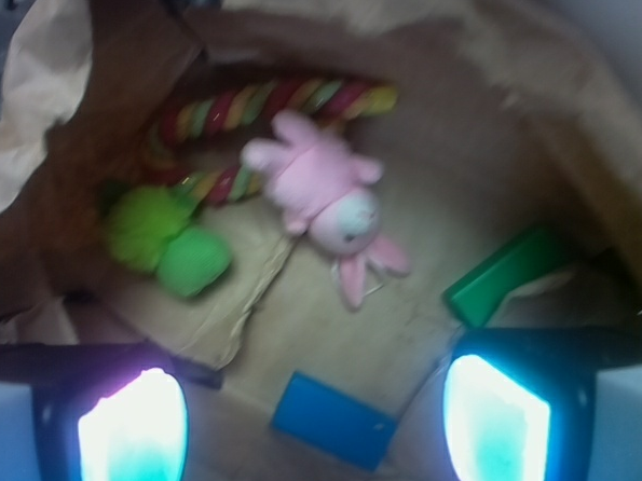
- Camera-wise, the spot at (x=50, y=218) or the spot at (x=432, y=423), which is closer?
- The spot at (x=50, y=218)
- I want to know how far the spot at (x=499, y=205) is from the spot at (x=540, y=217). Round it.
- 0.02 metres
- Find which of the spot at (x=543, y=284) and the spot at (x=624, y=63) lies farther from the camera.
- The spot at (x=543, y=284)
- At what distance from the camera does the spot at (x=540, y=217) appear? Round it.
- 0.20 metres
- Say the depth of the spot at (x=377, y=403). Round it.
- 0.20 metres
